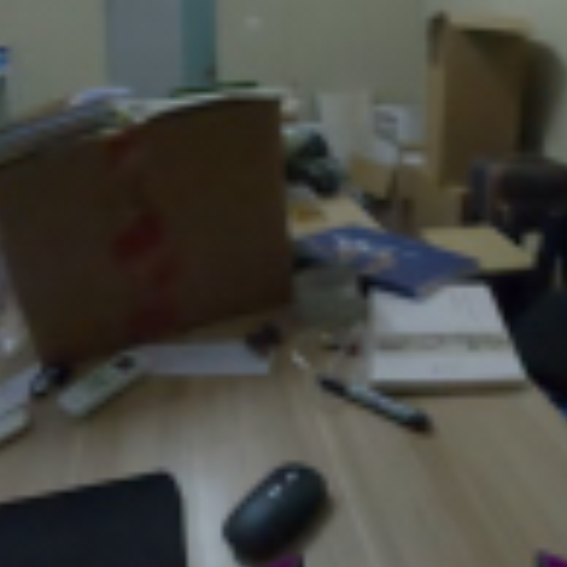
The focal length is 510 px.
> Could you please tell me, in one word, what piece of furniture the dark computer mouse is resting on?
Desk
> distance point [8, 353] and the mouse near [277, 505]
24.4 inches
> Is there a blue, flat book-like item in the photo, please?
Yes, there is a blue, flat book-like item behind the white box or book.
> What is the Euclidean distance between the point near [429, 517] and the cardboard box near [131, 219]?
20.1 inches
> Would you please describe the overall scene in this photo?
The photo shows a cluttered, dimly lit room with a light wood-grain work surface in front. On it are a brown carton, a dark computer mouse, a marker pen, a pale remote-like device and a white box or book, along with a flat black item in the corner. More cartons and assorted items are visible in the background.
